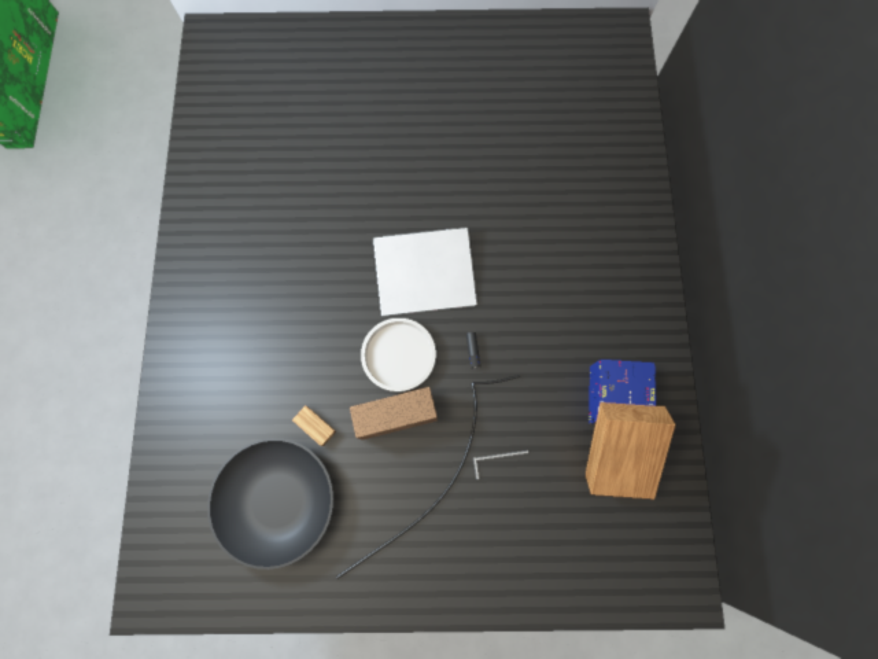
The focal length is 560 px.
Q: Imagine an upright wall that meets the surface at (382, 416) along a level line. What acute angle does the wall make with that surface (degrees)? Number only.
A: 90
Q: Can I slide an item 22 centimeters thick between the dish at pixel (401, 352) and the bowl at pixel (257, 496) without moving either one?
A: No.
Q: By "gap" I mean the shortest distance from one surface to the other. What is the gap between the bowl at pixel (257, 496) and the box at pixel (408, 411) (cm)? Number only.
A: 6
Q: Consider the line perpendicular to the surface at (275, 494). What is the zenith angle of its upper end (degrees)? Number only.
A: 0
